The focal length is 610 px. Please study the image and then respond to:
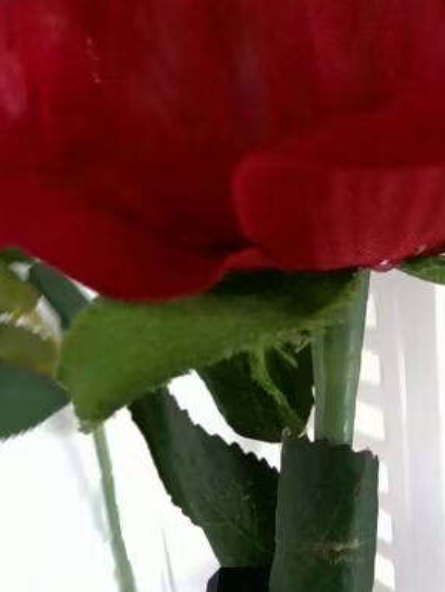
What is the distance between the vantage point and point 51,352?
20.1 centimetres

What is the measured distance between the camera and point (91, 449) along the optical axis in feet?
0.869

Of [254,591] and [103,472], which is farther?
[103,472]

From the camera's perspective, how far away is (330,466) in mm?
79

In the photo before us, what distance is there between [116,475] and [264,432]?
0.176 m

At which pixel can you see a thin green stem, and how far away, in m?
(339,382), 0.084 m

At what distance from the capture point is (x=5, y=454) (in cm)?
24.8

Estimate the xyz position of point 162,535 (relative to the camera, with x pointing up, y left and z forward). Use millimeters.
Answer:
(-113, 28, 288)

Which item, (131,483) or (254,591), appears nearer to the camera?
(254,591)

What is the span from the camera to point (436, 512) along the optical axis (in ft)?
0.764

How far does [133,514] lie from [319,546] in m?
0.218

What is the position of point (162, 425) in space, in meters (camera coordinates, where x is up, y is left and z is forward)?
(-0.021, 0.010, 0.101)

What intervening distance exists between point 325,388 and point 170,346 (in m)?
0.023

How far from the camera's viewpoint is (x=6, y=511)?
0.252 metres

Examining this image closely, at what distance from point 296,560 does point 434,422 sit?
0.519ft

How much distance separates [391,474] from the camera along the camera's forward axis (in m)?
0.249

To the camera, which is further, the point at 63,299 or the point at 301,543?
the point at 63,299

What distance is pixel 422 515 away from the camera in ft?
0.786
